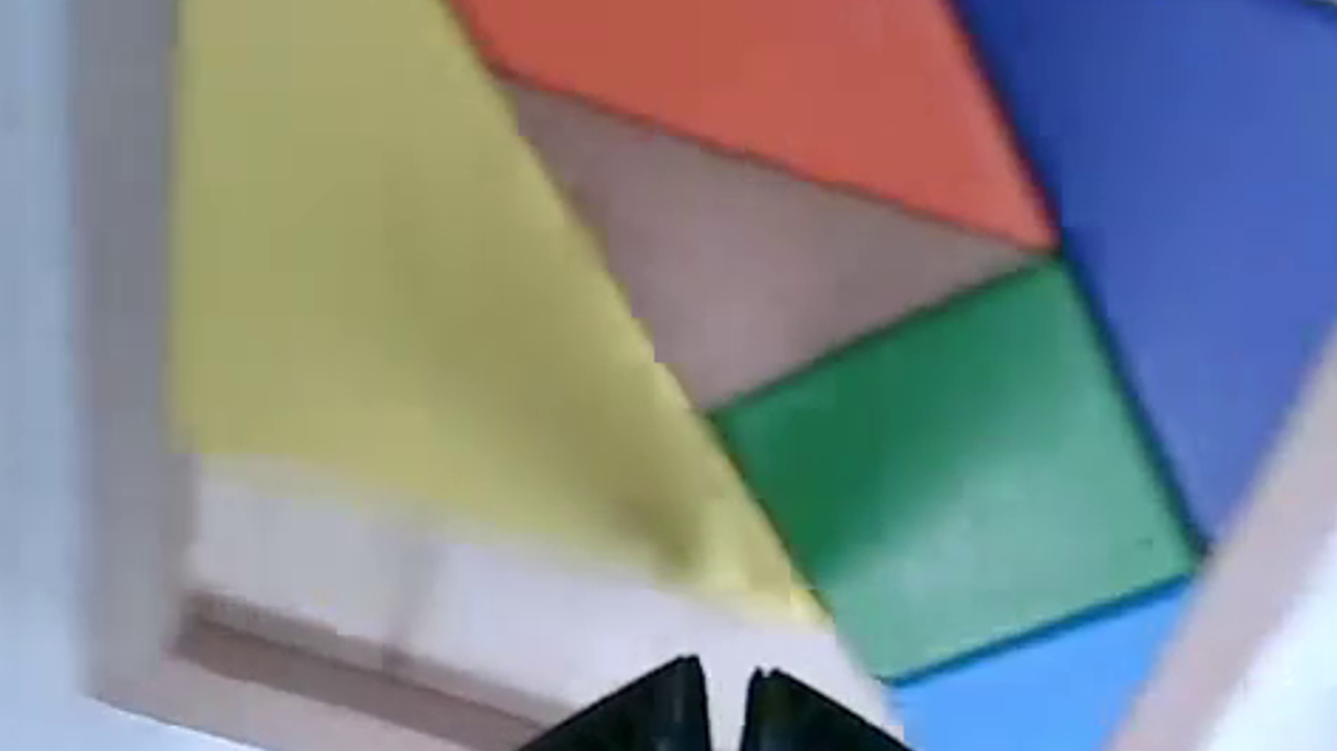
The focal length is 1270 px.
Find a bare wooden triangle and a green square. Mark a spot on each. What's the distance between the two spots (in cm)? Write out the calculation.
Bare wooden triangle: at (732, 262), depth ≈ 12.6 cm
Green square: at (958, 466), depth ≈ 13.4 cm
Difference across the image ≈ 3.1 cm
Depth difference = 13.4 - 12.6 = 0.8 cm
Total distance = √(difference across the image² + depth difference²) = √(3.1² + 0.8²) = 3.2 cm
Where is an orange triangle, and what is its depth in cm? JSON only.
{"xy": [720, 9], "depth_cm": 11.4}
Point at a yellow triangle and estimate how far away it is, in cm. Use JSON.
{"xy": [363, 262], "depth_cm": 13.0}
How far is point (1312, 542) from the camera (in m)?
0.135
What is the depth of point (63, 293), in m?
0.136
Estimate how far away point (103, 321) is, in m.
0.137
